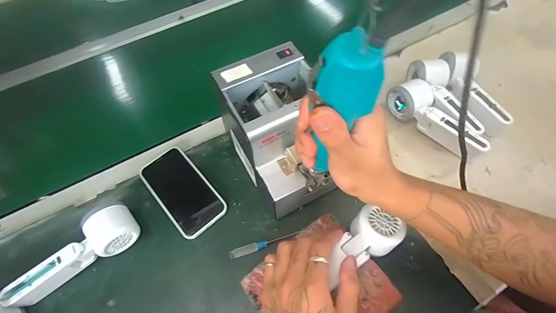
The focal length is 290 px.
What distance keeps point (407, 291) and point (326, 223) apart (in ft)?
0.443

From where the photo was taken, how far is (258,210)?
43.8cm

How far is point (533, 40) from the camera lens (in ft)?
1.908

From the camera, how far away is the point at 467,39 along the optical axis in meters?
0.601

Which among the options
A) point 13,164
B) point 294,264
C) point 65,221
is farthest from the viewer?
point 13,164

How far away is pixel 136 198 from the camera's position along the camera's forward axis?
17.64 inches

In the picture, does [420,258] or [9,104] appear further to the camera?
[9,104]

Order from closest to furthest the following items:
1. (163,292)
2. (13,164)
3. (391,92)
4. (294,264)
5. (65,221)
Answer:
(294,264), (163,292), (65,221), (391,92), (13,164)

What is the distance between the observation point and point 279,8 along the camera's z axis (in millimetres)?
712

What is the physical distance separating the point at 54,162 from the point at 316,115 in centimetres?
75.8

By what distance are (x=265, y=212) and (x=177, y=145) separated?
18.9 cm

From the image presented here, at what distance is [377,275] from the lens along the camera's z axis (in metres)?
0.350

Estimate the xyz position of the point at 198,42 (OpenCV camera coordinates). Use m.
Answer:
(-0.193, -0.276, 0.702)

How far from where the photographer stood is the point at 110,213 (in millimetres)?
386

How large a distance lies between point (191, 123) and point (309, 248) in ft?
1.865

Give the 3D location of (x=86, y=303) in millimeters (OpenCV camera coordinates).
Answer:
(-247, 189, 373)

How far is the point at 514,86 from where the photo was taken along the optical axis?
536 millimetres

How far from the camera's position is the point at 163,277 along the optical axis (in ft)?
1.277

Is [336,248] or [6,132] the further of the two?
[6,132]

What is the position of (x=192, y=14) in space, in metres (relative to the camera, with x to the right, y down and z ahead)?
(-0.204, -0.337, 0.688)

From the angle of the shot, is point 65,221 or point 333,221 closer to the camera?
point 333,221

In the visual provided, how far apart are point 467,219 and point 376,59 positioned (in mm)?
199

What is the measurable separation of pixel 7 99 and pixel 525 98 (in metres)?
1.037
